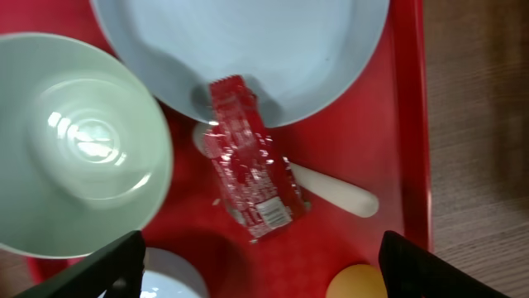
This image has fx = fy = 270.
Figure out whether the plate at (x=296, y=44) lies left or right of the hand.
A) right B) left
A) right
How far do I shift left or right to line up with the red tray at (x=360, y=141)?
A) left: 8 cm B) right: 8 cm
B) right: 8 cm
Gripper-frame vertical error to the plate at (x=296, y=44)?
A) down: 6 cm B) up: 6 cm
B) up: 6 cm
